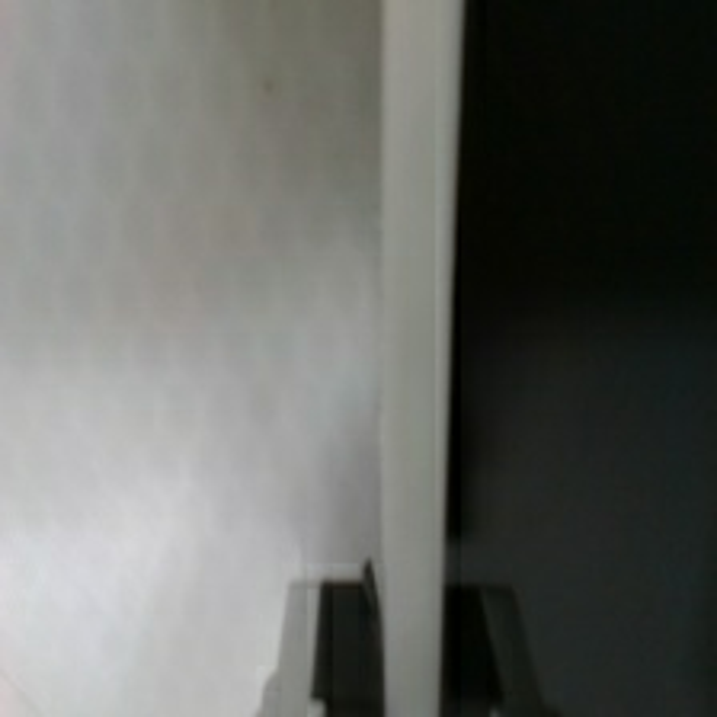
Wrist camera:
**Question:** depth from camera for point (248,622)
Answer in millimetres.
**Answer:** ~160 mm

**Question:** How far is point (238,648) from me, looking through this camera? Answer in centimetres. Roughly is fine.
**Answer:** ~16 cm

